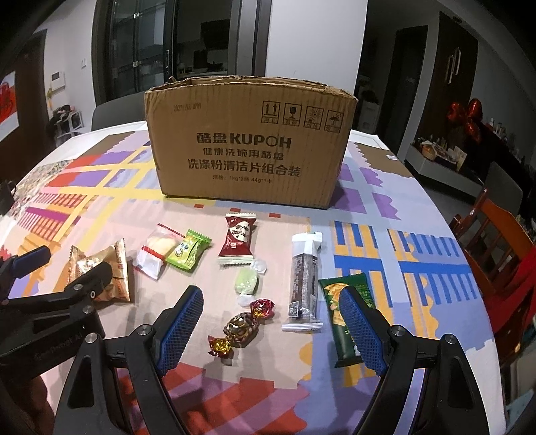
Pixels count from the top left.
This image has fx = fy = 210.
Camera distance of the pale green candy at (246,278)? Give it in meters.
Roughly 0.182 m from the viewpoint.
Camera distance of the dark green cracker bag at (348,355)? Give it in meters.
Roughly 0.134 m from the viewpoint.
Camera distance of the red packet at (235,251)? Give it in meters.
Roughly 0.199 m from the viewpoint.
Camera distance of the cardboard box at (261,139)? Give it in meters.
Roughly 0.203 m from the viewpoint.
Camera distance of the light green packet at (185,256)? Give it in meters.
Roughly 0.193 m from the viewpoint.
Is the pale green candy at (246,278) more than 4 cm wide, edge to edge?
no
